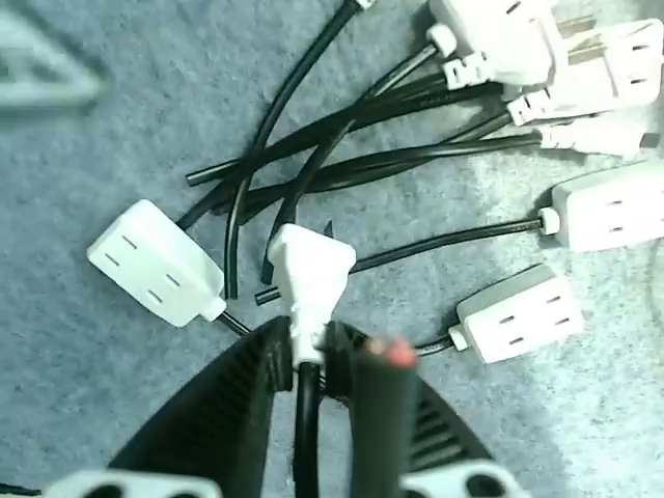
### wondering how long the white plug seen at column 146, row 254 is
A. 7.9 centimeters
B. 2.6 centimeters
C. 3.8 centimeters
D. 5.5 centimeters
D. 5.5 centimeters

